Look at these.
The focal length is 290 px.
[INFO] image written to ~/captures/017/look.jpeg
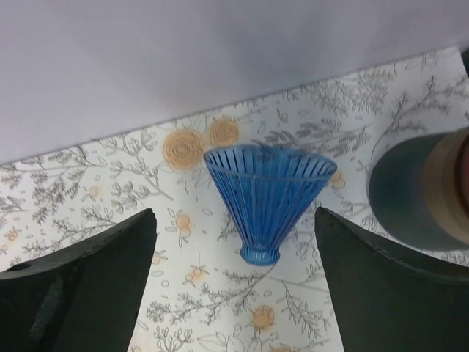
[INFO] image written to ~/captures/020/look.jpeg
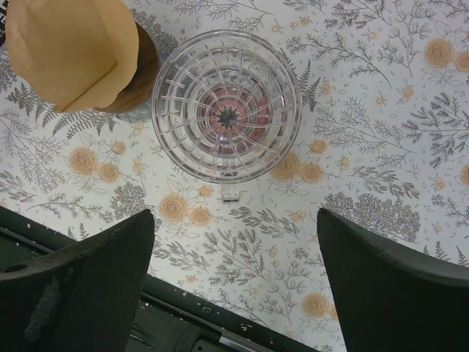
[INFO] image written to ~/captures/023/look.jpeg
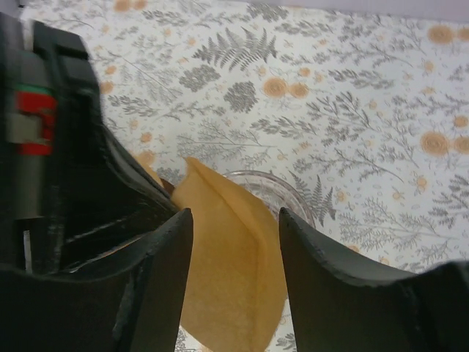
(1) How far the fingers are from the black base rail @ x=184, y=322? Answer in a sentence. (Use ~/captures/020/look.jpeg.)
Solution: Measured from the fingertips, the black base rail @ x=184, y=322 is 36.2 centimeters away.
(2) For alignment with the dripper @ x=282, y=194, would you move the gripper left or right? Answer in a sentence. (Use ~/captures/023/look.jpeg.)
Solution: Measured against the claw, the dripper @ x=282, y=194 lies right.
